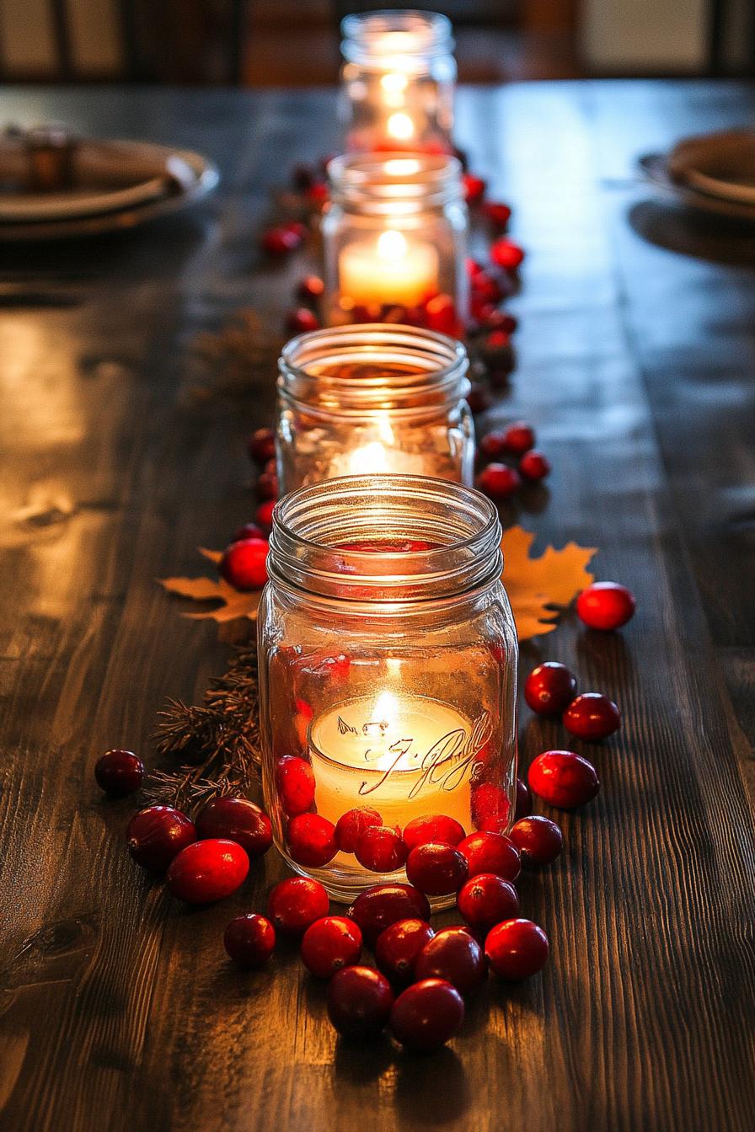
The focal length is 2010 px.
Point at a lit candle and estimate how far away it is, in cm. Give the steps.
Pixel: (395, 759)
Edges: (312, 756), (474, 760)
Size in the image = sqrt((474 - 312)^2 + (760 - 756)^2) = 162 px
True size ≈ 4.9 cm
Distance from the camera = focal length * true size / size in the image = 2010 * 4.9 / 162 = 60.8 cm
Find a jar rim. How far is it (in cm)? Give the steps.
Pixel: (398, 520)
Edges: (270, 539), (500, 539)
Size in the image = 500 - 270 = 230 px
True size ≈ 7.1 cm
Distance from the camera = focal length * true size / size in the image = 2010 * 7.1 / 230 = 62.0 cm
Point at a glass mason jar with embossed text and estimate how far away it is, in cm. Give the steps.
Pixel: (384, 676)
Edges: (373, 883), (394, 476)
Size in the image = sqrt((394 - 373)^2 + (883 - 476)^2) = 408 px
True size ≈ 12.4 cm
Distance from the camera = focal length * true size / size in the image = 2010 * 12.4 / 408 = 61.1 cm
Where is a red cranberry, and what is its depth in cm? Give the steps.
Pixel: (388, 908)
Edges: (351, 918), (427, 898)
Size in the image = sqrt((427 - 351)^2 + (918 - 898)^2) = 79 px
True size ≈ 2.3 cm
Distance from the camera = focal length * true size / size in the image = 2010 * 2.3 / 79 = 58.5 cm
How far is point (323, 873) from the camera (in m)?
0.608
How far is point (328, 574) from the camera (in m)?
0.592
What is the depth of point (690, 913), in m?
0.598
